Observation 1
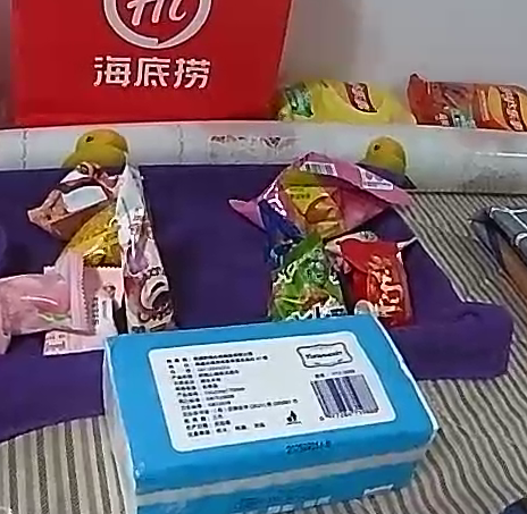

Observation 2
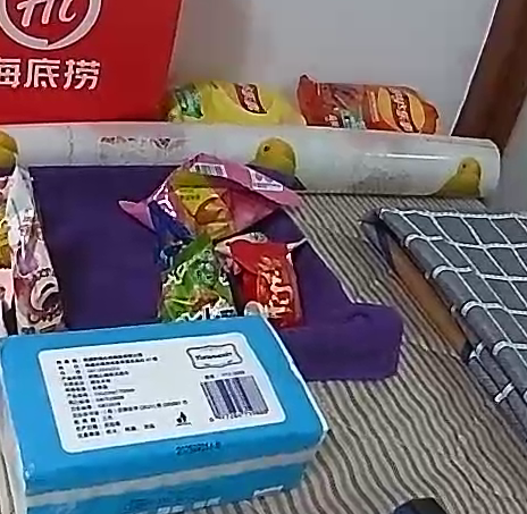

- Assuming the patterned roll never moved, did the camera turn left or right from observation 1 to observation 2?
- right
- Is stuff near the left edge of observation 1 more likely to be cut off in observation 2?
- yes
